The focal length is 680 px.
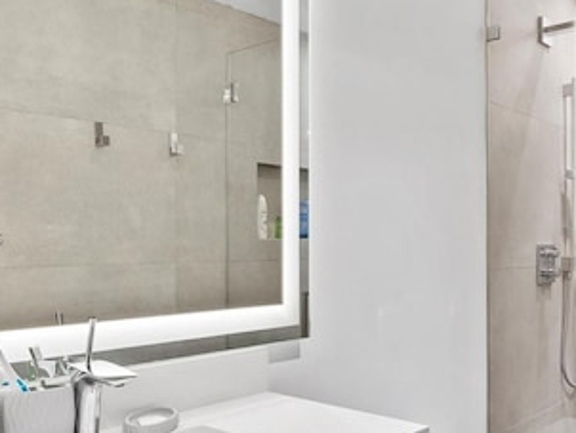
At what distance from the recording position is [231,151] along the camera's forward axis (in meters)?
1.43

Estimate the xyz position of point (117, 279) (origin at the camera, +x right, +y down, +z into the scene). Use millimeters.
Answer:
(-297, 113, 1241)

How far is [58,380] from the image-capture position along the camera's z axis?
3.48ft

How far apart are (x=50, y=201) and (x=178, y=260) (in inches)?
10.3

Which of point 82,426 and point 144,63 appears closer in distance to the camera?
point 82,426

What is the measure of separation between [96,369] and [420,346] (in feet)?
3.13

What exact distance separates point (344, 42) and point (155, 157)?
1.89 feet

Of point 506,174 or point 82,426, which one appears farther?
point 506,174

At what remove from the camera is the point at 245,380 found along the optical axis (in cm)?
134

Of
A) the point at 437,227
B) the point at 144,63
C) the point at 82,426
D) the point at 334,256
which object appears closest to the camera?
the point at 82,426

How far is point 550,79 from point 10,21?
159 cm

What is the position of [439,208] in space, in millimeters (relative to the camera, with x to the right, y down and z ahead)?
(427, -21, 1862)

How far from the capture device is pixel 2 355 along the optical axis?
3.41 feet

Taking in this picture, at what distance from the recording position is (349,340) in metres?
1.59

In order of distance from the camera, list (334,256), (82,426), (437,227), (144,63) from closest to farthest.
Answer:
(82,426)
(144,63)
(334,256)
(437,227)

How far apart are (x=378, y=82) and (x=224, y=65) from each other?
1.46 ft

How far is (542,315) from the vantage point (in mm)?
2084

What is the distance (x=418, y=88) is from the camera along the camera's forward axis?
181 centimetres

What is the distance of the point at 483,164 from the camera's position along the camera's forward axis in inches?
80.5

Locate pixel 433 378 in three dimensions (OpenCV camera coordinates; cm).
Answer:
(40, 45, 181)

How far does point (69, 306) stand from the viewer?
1180mm

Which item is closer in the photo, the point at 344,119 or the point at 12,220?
the point at 12,220

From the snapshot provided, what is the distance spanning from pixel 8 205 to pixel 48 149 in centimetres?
11
